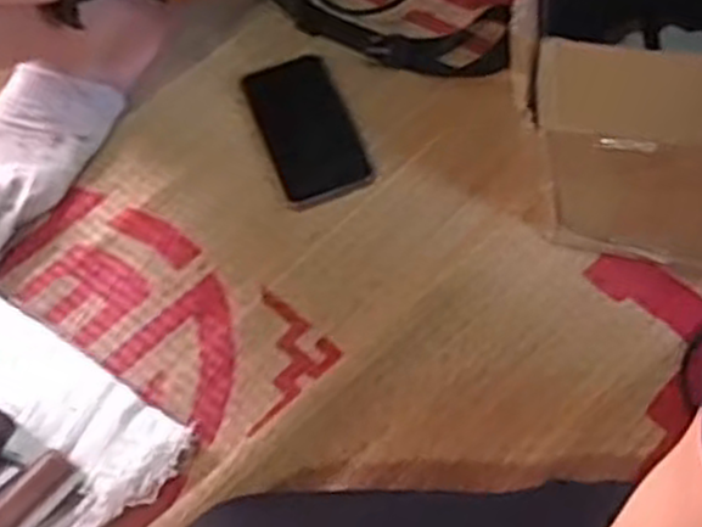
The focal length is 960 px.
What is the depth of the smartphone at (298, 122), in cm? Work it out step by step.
Opposite edges: (280, 63), (335, 197)
Physical size parallel to the image plane ≈ 12.6 cm
Size in pixels = √((335 − 280)² + (197 − 63)²) = 145 px
Distance = focal length × physical size ÷ size in pixels = 960 × 12.6 ÷ 145 = 83.4 cm
